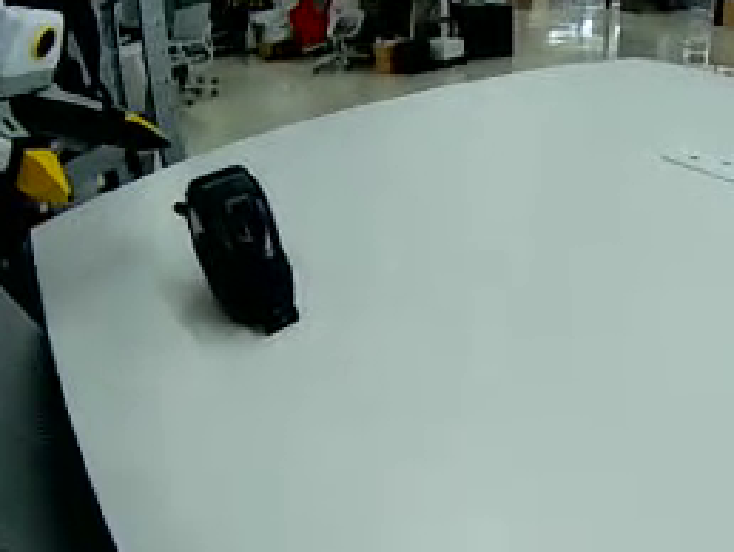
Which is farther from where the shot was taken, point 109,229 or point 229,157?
point 229,157

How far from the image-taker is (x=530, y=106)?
2.574 feet

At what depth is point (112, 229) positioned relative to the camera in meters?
0.58

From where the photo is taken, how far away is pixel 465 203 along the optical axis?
1.648 feet

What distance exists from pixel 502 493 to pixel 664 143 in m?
0.54

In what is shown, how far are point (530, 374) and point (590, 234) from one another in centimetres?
17.8

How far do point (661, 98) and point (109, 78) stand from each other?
1.42m

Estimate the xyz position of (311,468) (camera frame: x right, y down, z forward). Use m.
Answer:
(-0.028, 0.086, 0.265)

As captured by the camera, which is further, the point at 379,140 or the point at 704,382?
the point at 379,140

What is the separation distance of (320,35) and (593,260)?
17.780 ft

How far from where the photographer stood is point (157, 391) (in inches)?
13.18

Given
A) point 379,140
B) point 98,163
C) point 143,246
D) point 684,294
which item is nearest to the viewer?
point 684,294

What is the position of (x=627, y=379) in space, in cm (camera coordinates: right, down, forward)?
(13.3, 5.3, 28.5)

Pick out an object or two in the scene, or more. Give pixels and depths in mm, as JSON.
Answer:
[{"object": "tape measure", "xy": [237, 246], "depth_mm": 360}]

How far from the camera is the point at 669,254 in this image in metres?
0.39

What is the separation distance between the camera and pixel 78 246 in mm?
562

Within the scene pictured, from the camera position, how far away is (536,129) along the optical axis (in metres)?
0.68

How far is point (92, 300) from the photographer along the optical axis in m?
0.45
